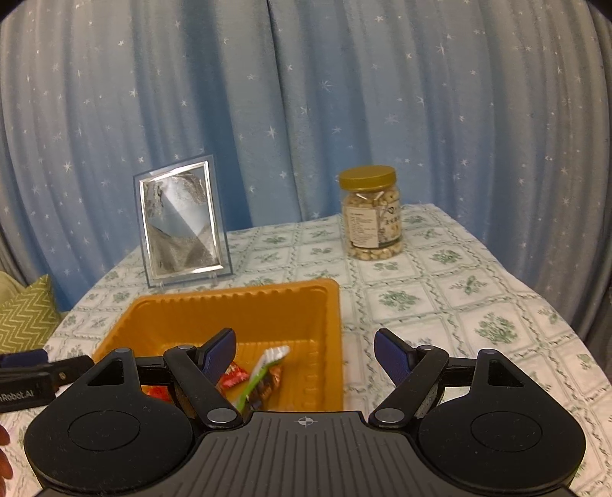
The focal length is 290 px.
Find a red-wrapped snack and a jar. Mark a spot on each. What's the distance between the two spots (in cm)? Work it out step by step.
Red-wrapped snack: pixel (236, 375), depth ≈ 27.6 cm
Jar: pixel (370, 199), depth ≈ 42.0 cm
Difference across the image ≈ 27.3 cm
Depth difference = 42.0 - 27.6 = 14.4 cm
Straight-line distance = √(difference across the image² + depth difference²) = √(27.3² + 14.4²) = 30.9 cm
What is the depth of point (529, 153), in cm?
54.7
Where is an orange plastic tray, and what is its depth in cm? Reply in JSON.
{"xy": [298, 316], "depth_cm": 31.6}
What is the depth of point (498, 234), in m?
0.744
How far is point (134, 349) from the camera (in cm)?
30.5
